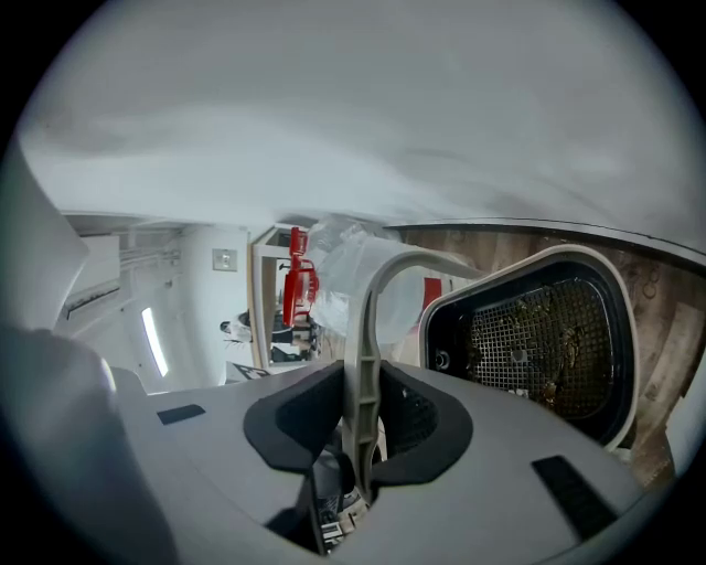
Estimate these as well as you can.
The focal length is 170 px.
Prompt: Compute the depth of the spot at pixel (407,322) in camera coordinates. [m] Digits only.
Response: 0.37

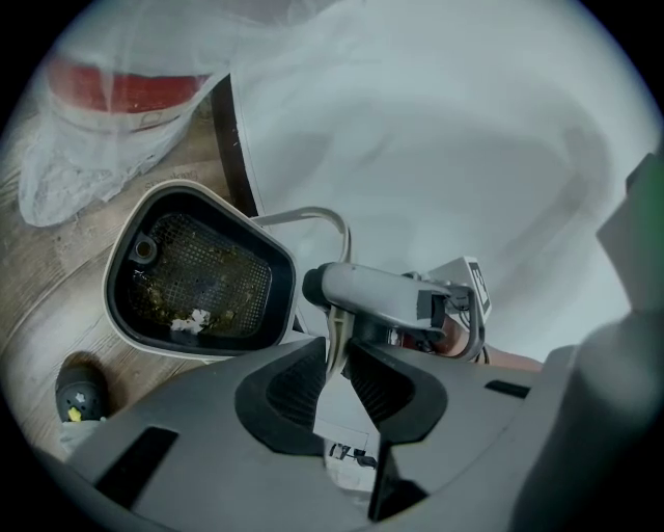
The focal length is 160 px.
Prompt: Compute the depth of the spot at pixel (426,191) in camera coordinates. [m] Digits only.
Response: 0.23

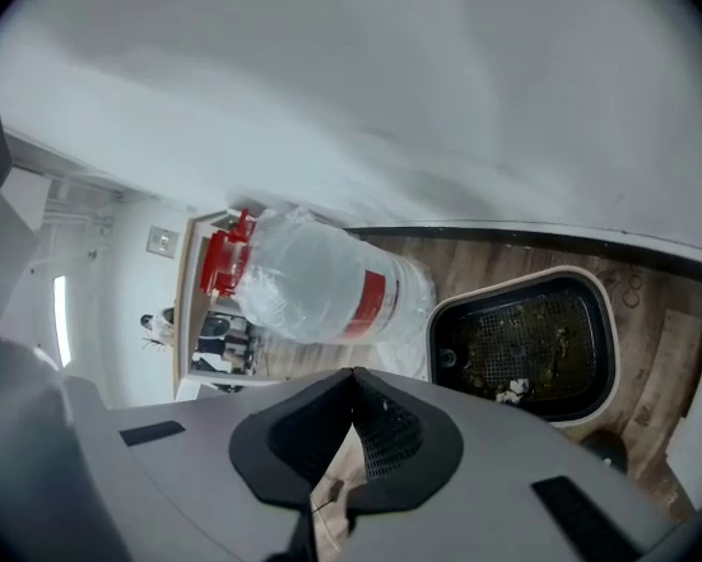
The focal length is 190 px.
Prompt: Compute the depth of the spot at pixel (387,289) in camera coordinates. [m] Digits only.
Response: 0.43

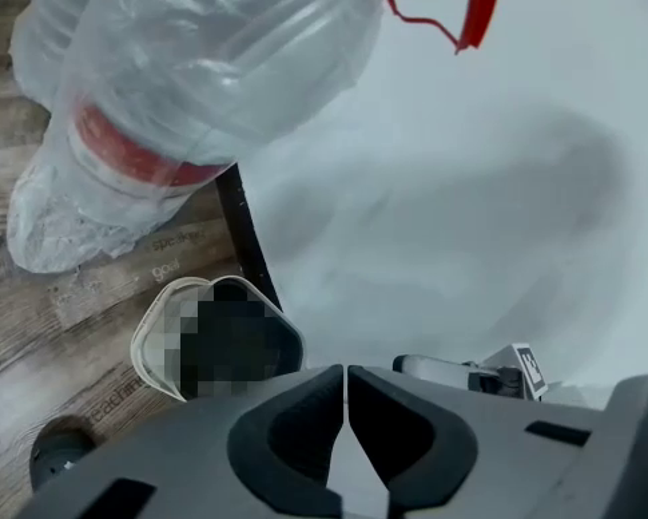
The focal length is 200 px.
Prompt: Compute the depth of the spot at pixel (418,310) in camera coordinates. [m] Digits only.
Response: 0.40

